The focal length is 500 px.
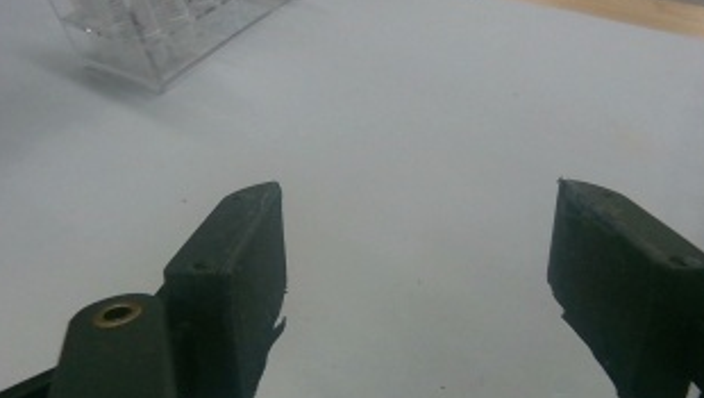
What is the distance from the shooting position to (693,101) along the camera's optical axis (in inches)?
10.93

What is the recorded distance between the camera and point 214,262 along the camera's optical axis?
0.074m

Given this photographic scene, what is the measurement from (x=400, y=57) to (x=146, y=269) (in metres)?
0.208

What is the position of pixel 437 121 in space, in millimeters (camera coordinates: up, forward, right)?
(44, 284, 49)

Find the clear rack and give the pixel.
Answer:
(162,7)

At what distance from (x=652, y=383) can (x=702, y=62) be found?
314 millimetres

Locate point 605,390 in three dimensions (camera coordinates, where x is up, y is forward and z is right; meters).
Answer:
(-0.068, 0.167, 0.091)

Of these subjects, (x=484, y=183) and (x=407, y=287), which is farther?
(x=484, y=183)

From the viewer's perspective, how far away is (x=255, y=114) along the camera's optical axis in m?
0.303

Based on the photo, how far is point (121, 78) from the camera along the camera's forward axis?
1.126 feet

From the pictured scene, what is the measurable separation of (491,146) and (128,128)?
212mm

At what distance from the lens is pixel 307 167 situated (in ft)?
0.870

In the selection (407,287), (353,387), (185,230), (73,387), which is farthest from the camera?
(185,230)

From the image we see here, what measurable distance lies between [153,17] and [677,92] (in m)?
0.318

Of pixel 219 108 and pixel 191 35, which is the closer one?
pixel 219 108

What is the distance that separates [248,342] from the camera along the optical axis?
0.079 m

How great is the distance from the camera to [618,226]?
80mm

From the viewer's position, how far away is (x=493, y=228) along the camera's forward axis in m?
0.225
